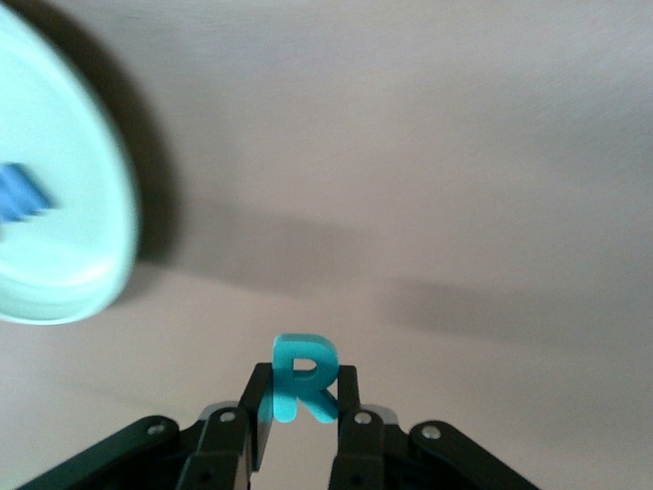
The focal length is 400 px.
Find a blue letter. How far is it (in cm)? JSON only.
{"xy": [304, 385], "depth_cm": 15.0}
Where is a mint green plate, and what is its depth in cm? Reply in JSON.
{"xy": [68, 255], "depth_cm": 25.3}
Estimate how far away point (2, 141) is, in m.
0.224
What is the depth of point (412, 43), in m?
0.171
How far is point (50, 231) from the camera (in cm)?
24.7
